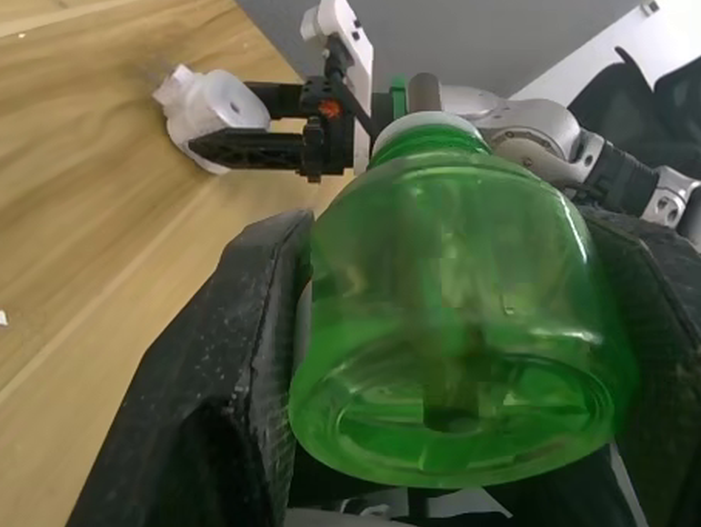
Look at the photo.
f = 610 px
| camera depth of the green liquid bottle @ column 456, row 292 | 6.6 centimeters |
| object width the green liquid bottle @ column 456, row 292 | 3.7 centimeters |
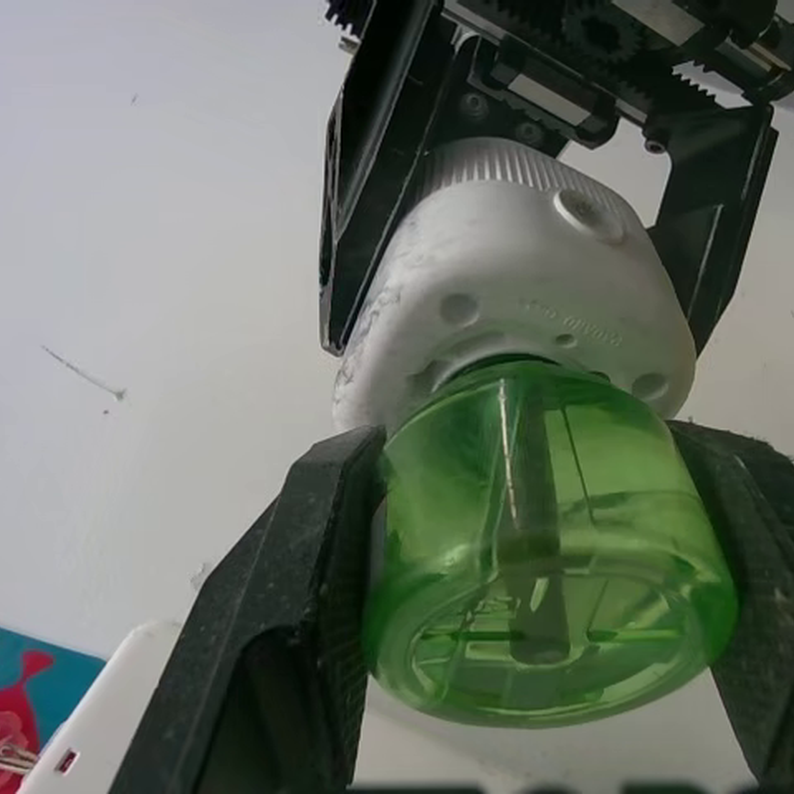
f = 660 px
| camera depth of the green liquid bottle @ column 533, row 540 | 6.4 centimeters |
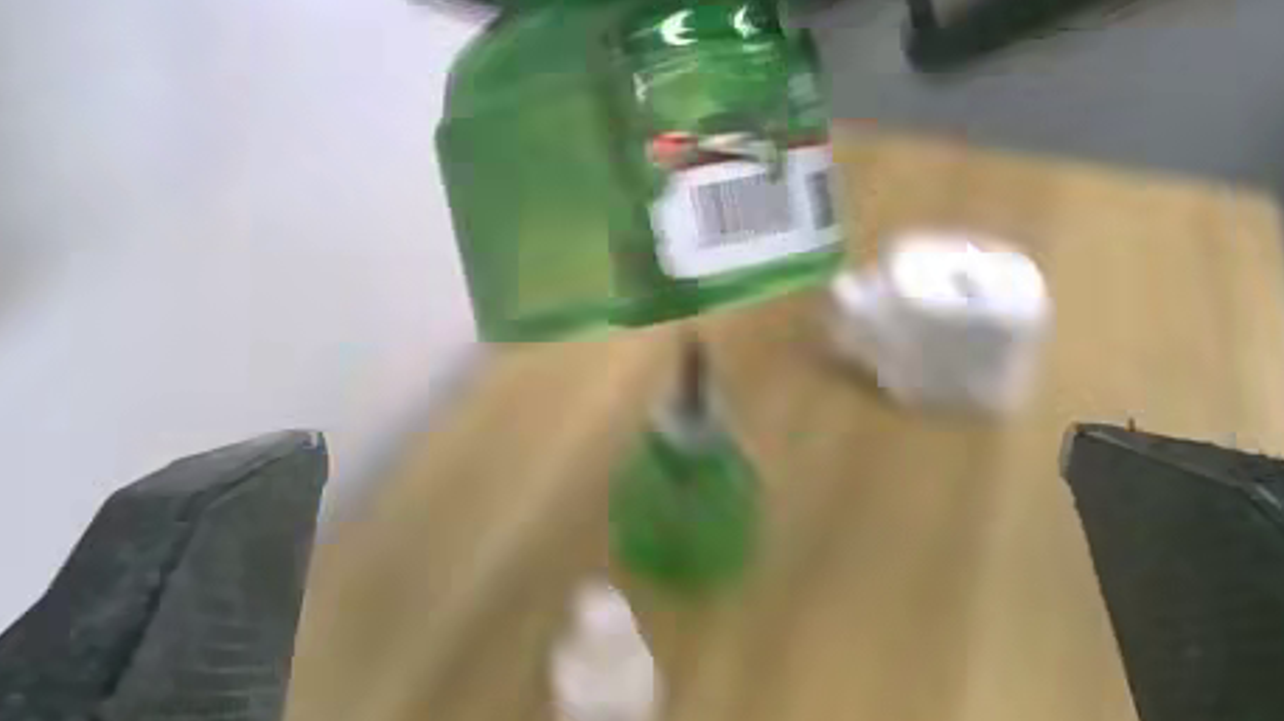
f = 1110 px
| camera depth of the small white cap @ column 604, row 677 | 28.6 centimeters |
